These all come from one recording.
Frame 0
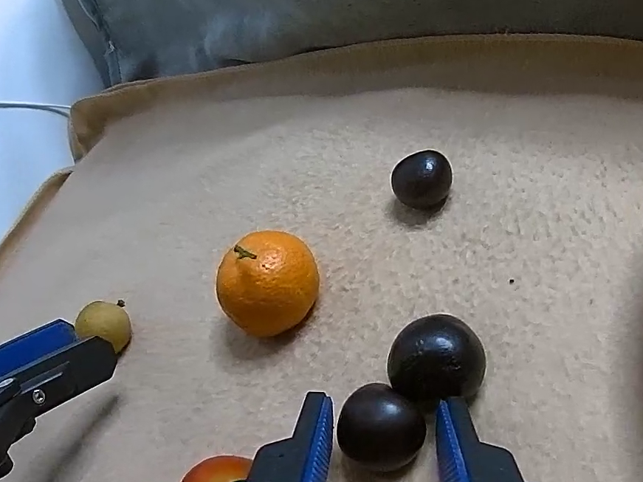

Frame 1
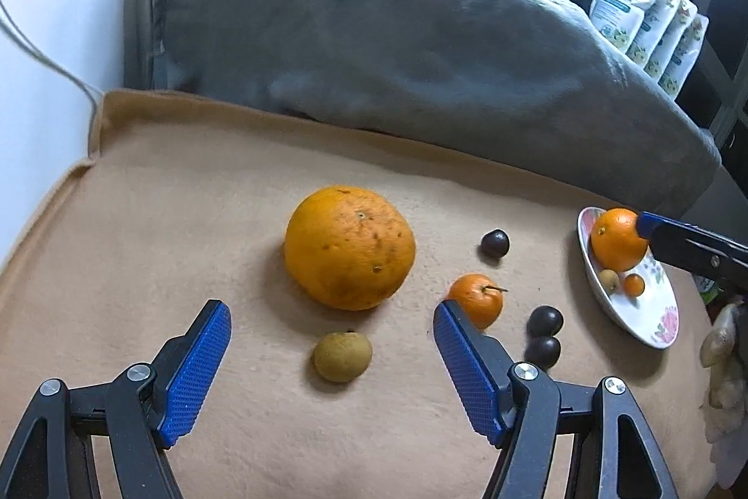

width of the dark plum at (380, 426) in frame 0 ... 0.023 m
